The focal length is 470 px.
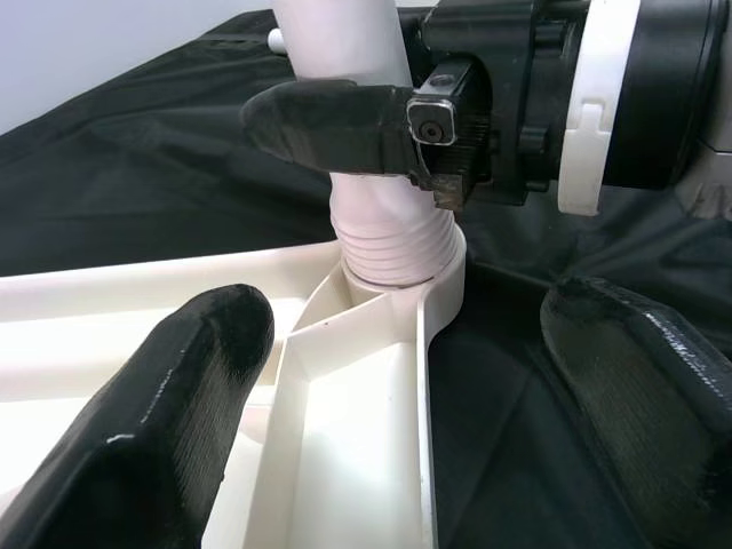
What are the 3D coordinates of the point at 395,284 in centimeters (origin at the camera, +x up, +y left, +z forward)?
(-0.4, -1.3, 20.1)

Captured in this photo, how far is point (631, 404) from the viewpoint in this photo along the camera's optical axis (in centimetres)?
7.2

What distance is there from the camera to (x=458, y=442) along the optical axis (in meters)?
0.185

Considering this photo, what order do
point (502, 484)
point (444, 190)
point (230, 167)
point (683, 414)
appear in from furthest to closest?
point (230, 167) > point (502, 484) > point (444, 190) > point (683, 414)

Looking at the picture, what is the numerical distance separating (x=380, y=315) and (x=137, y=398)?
0.481 feet

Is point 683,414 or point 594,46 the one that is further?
point 594,46

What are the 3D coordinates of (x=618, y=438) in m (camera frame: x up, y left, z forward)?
(-0.027, -0.041, 0.075)

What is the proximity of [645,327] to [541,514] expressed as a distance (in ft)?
0.390

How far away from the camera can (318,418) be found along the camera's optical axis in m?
0.193

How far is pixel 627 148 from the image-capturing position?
0.111 meters

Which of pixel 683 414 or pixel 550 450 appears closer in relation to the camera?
pixel 683 414

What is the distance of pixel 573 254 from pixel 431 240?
10.0 centimetres

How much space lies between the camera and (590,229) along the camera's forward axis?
26.0 centimetres

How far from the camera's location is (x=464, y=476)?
17.5cm

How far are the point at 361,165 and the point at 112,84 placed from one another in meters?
0.642

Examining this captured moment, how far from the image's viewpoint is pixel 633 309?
0.075 m

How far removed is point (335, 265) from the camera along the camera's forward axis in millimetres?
234

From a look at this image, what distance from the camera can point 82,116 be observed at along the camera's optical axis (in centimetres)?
54.7

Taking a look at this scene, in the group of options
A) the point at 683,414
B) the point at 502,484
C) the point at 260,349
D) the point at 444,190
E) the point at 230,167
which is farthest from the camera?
the point at 230,167

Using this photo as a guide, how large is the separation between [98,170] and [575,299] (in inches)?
17.41

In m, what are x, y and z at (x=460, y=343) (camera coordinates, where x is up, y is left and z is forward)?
(-0.032, -0.045, 0.217)

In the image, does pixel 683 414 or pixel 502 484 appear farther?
pixel 502 484

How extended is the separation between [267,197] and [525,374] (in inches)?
8.43
